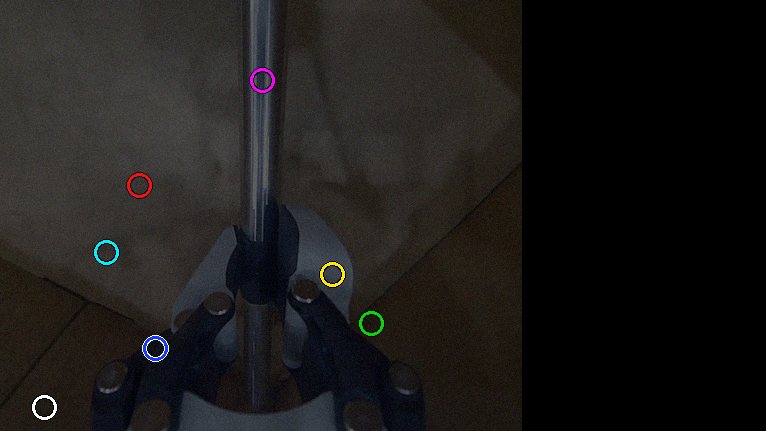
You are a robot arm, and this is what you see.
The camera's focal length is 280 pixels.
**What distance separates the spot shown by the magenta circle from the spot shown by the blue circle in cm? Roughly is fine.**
Somewhere around 8 cm.

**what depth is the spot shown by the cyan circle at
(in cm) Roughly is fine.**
It's about 16 cm away.

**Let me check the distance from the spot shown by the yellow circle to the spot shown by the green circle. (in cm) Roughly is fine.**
Roughly 9 cm.

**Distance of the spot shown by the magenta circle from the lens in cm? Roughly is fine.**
Roughly 8 cm from the viewpoint.

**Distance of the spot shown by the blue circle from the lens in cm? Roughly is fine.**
Somewhere near 8 cm.

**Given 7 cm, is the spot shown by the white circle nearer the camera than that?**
no

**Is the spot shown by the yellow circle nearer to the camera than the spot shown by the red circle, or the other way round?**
Going with the spot shown by the yellow circle.

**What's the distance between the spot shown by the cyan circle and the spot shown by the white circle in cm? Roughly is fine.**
That's roughly 8 cm.

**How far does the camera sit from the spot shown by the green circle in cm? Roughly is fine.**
I'd say 16 cm.

